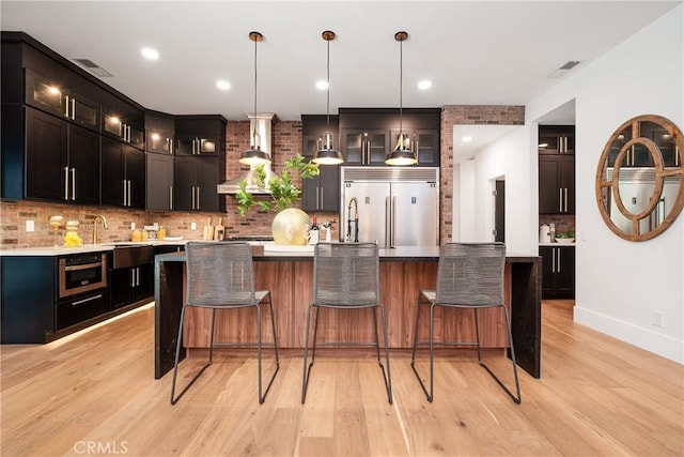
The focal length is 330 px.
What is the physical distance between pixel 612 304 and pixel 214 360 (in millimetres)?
3854

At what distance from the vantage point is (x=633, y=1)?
2.61m

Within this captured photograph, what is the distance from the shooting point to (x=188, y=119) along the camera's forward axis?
17.7 feet

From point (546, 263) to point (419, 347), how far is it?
3330mm

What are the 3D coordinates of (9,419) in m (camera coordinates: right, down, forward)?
(-1.85, 1.06, 1.81)

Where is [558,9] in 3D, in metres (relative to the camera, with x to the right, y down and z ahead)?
(1.79, -1.81, 2.70)

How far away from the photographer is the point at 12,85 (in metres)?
3.06

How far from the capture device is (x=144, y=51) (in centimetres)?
339

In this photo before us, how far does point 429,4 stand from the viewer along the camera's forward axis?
2.65 metres

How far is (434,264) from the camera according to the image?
266 centimetres

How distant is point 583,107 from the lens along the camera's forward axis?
12.3 feet

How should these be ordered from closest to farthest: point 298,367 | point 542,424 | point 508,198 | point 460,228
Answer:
1. point 542,424
2. point 298,367
3. point 508,198
4. point 460,228

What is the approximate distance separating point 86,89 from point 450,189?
193 inches

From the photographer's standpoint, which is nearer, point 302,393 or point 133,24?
point 302,393

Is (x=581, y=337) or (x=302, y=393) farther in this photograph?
(x=581, y=337)

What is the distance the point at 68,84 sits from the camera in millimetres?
3602

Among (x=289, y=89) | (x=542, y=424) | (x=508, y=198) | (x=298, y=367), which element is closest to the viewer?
(x=542, y=424)

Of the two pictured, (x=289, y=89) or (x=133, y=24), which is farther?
(x=289, y=89)

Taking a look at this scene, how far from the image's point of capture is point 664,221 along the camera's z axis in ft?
9.07

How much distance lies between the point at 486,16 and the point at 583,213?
2.42 m

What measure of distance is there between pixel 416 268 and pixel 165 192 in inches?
176

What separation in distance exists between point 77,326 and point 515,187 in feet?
19.6

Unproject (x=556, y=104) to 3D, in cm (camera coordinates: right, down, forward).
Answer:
(277, -160, 421)
